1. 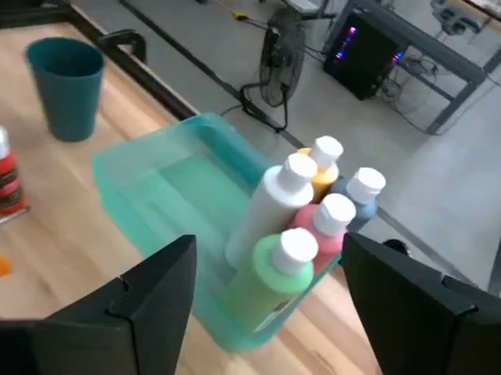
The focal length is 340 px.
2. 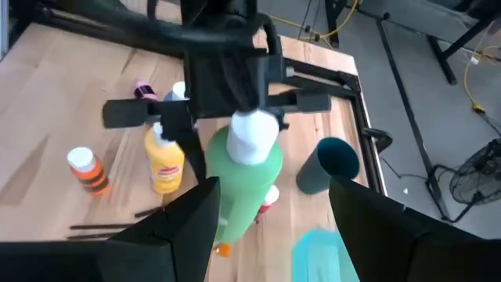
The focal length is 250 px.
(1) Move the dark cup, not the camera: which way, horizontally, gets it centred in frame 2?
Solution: left
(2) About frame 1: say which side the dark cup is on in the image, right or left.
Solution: left
